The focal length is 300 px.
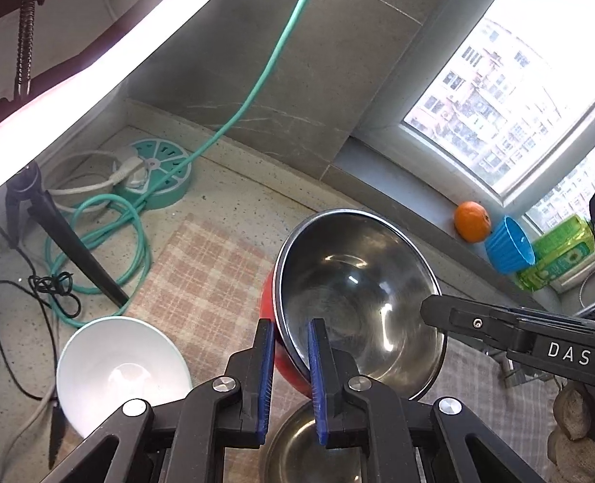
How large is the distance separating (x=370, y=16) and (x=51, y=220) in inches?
14.56

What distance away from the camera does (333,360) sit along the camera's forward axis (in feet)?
0.296

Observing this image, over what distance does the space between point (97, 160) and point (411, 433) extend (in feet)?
1.569

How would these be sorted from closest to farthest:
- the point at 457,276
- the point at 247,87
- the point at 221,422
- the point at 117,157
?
1. the point at 221,422
2. the point at 117,157
3. the point at 247,87
4. the point at 457,276

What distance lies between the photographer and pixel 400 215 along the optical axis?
0.453m

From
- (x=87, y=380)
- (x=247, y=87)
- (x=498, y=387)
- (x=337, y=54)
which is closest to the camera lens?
(x=87, y=380)

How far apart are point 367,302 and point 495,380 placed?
16.85 inches

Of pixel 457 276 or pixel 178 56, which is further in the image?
pixel 457 276

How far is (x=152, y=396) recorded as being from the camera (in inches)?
8.23

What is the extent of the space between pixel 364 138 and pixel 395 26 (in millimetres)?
247

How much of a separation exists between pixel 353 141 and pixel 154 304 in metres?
0.403

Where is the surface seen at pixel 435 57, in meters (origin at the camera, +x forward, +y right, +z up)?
(0.354, 0.213, 0.285)

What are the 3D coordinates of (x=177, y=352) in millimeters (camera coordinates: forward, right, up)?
(197, -90, -83)

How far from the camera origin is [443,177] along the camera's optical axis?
500 millimetres

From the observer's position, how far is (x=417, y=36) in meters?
0.333

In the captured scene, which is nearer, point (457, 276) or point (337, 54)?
point (337, 54)

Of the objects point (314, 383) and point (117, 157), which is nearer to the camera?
point (314, 383)

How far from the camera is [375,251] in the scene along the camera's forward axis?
182 millimetres

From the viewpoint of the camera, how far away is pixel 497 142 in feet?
1.458

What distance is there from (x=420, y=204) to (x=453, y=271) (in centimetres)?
14.8

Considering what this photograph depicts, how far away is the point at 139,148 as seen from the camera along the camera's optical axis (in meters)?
0.367

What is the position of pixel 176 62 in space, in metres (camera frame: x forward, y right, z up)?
(0.340, -0.171, 0.258)

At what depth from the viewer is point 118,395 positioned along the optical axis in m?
0.191
